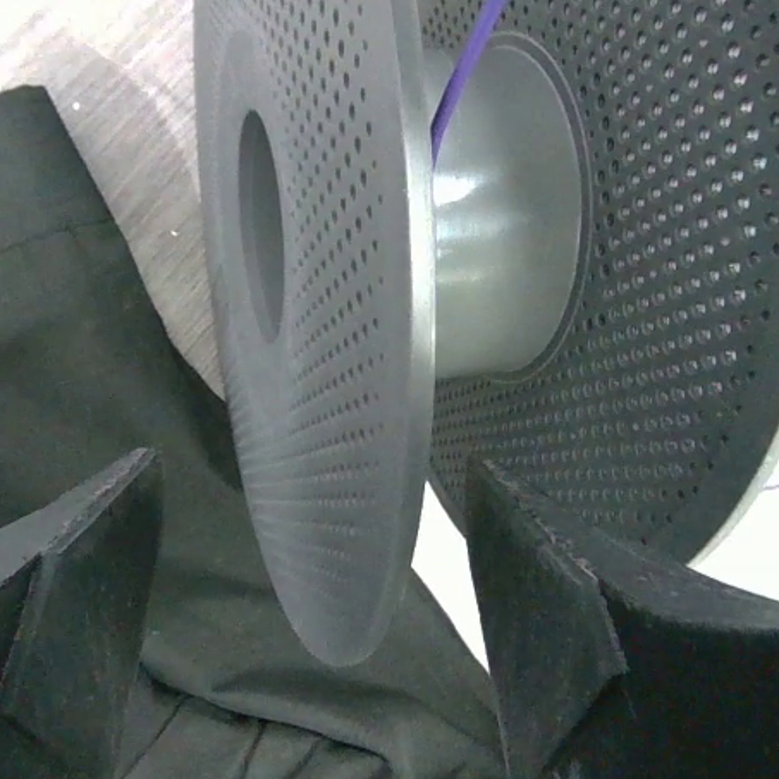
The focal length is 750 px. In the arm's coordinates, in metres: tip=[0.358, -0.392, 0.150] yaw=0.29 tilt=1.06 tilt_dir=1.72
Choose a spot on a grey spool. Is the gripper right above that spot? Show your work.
Grey spool: at (570, 294)
Going straight down, the gripper lands at: (312, 473)
Gap right in the picture ≈ 0.055 m
Gap up in the picture ≈ 0.039 m
Picture right, in the arm's axes = (cos(yaw), sin(yaw)) = (cos(0.29), sin(0.29)) = (0.958, 0.286)
Picture up, in the arm's axes = (-sin(yaw), cos(yaw)) = (-0.286, 0.958)
Move = gap right × picture right + gap up × picture up = 0.055 × (0.958, 0.286) + 0.039 × (-0.286, 0.958) = (0.042, 0.053) m
Target = tip + move = (0.358, -0.392) + (0.042, 0.053) = (0.400, -0.339) m
Distance to move = √(0.042² + 0.053²) = 0.068 m
Lined up (within 0.02 m)? 0.068 ≥ 0.02, so no
